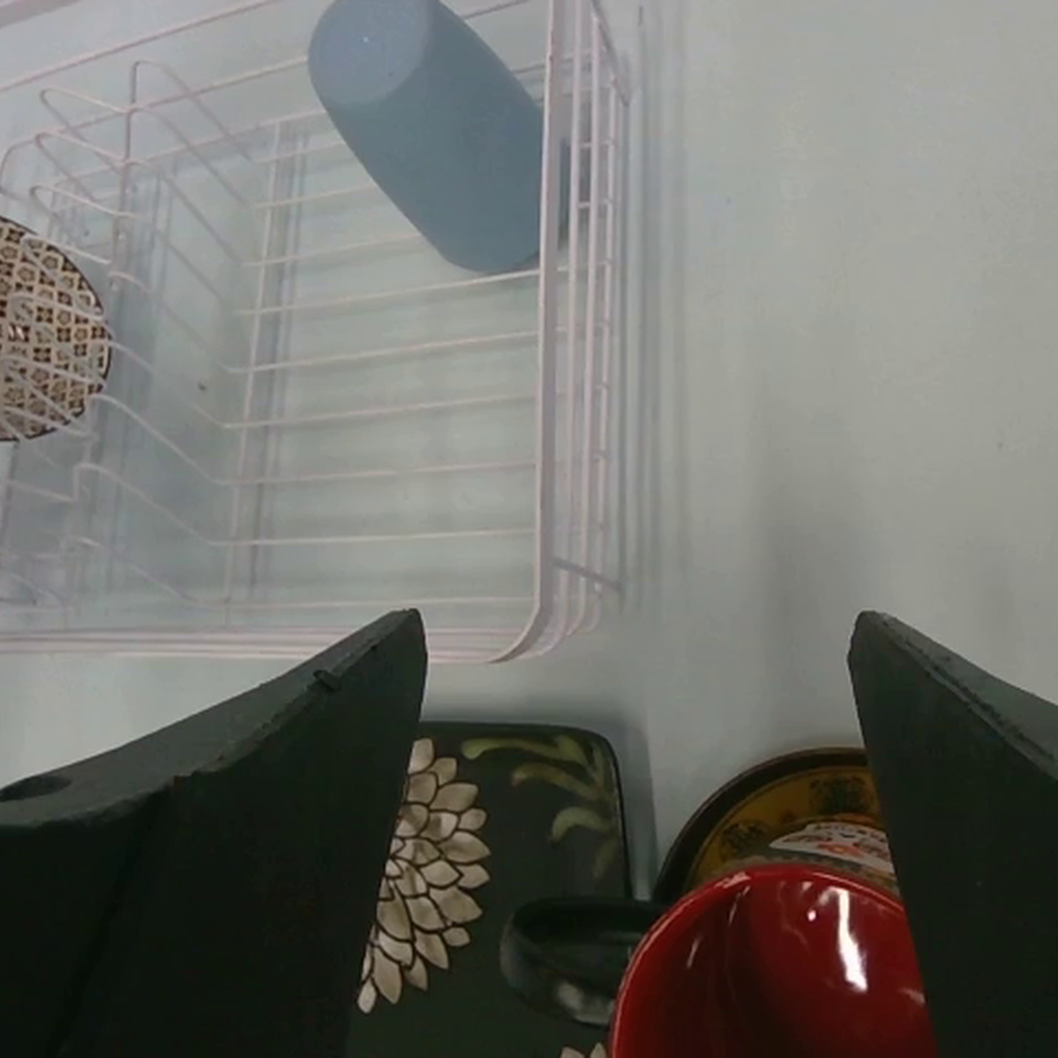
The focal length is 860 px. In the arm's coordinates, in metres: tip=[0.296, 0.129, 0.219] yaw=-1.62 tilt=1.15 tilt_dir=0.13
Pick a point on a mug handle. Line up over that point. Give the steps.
Mug handle: pixel (567, 970)
Where the gripper would land: (827, 679)
Gap right in the image: about -0.063 m
Gap up in the image: about -0.089 m
Image right, in the arm's axes = (cos(yaw), sin(yaw)) = (cos(-1.62), sin(-1.62)) = (-0.049, -0.999)
Image up, in the arm's axes = (-sin(yaw), cos(yaw)) = (0.999, -0.049)
Move = gap right * image right + gap up * image up = -0.063 * (-0.049, -0.999) + (-0.089) * (0.999, -0.049) = (-0.086, 0.067) m
Target = tip + move = (0.296, 0.129) + (-0.086, 0.067) = (0.210, 0.196) m
Distance to move = sqrt((-0.086)^2 + 0.067^2) = 0.109 m
Lined up before moving (within 0.02 m)? 0.109 >= 0.02, so no
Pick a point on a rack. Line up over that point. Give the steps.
Rack: pixel (340, 428)
Where the gripper would land: (827, 679)
Gap right in the image: about -0.238 m
Gap up in the image: about 0.130 m
Image right, in the arm's axes = (cos(yaw), sin(yaw)) = (cos(-1.62), sin(-1.62)) = (-0.049, -0.999)
Image up, in the arm's axes = (-sin(yaw), cos(yaw)) = (0.999, -0.049)
Move = gap right * image right + gap up * image up = -0.238 * (-0.049, -0.999) + 0.130 * (0.999, -0.049) = (0.142, 0.231) m
Target = tip + move = (0.296, 0.129) + (0.142, 0.231) = (0.438, 0.360) m
Distance to move = sqrt(0.142^2 + 0.231^2) = 0.271 m
Lined up before moving (within 0.02 m)? 0.271 >= 0.02, so no
